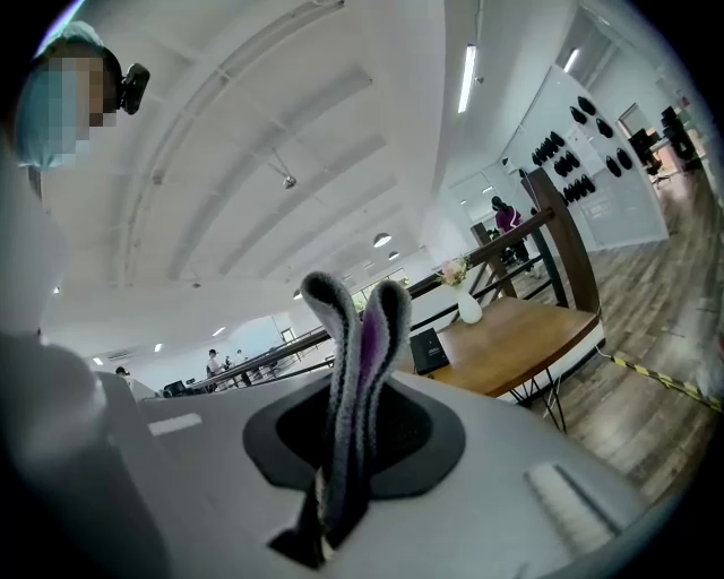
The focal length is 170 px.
Length of the straight line joining the telephone at (429,350) and the spot at pixel (289,264)?
(1) 12 ft
(2) 21 ft
(3) 67 ft
(4) 37 ft
(2)
What's the depth of the spot at pixel (289,264) in this frame?
(1) 5 ft
(2) 20 ft
(3) 10 ft
(4) 40 ft
(2)
If you stretched a string from the spot at pixel (348,210) straight to the spot at pixel (424,154), how long would it be?
(1) 22 ft
(2) 2 ft
(3) 11 ft
(4) 5 ft
(3)
The telephone at (429,350) is it farther from camera than the spot at pixel (424,154)?
(1) No
(2) Yes
(1)
